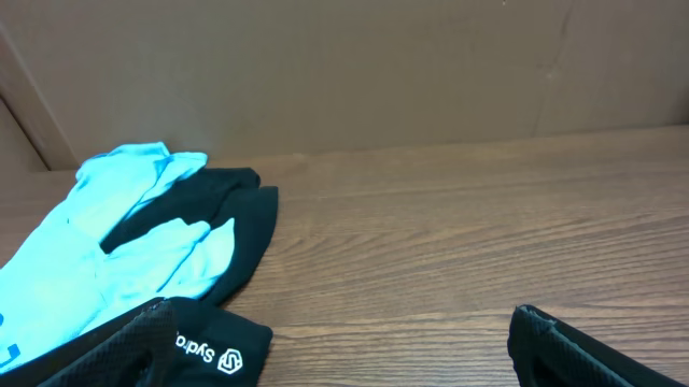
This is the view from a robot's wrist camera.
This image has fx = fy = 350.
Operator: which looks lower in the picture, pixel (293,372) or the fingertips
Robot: In the picture, pixel (293,372) appears lower than the fingertips.
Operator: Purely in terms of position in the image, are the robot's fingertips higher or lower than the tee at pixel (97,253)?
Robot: The robot's fingertips are lower in the image.
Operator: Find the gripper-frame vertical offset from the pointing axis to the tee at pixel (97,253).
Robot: It's 15.5 cm down in the gripper's frame.
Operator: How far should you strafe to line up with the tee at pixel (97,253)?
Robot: For the tee at pixel (97,253): 27.5 cm left.
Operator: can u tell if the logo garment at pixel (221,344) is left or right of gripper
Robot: For the logo garment at pixel (221,344), it's left.
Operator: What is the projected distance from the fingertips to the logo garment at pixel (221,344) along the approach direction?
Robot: 11.4 cm forward.
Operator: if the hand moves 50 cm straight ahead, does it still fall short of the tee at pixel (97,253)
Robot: no
